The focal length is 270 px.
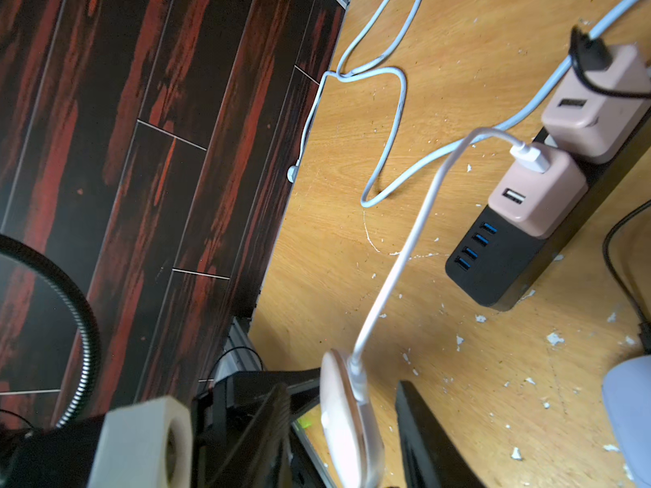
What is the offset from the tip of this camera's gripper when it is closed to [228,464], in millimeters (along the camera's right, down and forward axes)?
(-30, -6, -34)

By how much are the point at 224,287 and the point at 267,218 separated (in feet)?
0.559

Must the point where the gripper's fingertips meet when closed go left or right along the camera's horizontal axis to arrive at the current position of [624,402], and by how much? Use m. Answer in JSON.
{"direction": "right", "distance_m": 0.148}

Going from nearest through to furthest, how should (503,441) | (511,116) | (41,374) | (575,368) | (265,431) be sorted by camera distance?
(265,431) < (575,368) < (503,441) < (511,116) < (41,374)

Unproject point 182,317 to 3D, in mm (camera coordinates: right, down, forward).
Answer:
(-295, 142, 580)

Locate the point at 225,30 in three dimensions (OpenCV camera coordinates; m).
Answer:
(-0.182, -0.365, 0.506)

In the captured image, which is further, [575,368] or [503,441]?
[503,441]

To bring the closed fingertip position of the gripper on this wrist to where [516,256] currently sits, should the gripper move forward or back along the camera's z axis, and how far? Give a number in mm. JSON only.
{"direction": "forward", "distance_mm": 88}

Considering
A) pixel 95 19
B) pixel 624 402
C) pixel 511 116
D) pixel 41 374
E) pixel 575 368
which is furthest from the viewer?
pixel 41 374

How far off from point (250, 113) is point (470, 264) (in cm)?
51.3

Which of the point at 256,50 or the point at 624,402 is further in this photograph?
the point at 256,50

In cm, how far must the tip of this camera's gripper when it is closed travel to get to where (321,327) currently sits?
29.4

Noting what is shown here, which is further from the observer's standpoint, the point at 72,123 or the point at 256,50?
the point at 256,50

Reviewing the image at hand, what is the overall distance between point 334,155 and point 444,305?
293mm

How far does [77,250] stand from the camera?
46.6 cm

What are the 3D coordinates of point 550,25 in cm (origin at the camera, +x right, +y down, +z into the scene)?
(19.3, -17.5, 22.4)

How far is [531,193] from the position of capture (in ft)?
0.482

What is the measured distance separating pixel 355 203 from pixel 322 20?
458 mm

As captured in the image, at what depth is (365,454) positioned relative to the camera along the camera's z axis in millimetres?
119

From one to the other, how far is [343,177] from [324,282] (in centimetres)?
15.1

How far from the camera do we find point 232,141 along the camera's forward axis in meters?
0.554

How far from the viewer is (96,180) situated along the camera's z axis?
45.8 centimetres

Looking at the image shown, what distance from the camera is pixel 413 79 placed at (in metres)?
0.344

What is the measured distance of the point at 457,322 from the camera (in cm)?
23.6

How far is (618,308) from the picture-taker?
6.30 inches

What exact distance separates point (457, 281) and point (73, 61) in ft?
1.928

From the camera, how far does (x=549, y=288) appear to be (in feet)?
0.619
